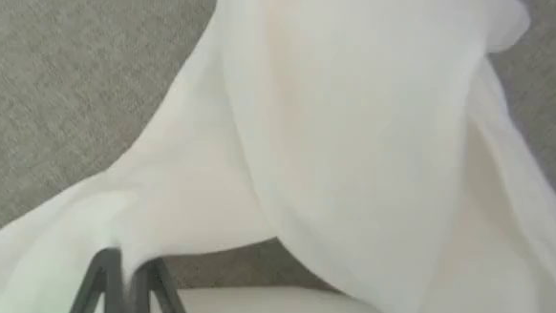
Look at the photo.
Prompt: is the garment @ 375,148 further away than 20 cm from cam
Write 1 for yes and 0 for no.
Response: 0

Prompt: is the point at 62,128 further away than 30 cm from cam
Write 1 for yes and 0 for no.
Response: 0

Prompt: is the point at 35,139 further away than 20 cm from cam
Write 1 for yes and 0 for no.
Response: 0

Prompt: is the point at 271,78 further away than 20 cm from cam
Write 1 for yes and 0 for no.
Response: 0

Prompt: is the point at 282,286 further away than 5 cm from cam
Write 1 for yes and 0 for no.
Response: 1

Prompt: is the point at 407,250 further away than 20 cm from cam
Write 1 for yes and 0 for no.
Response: 0

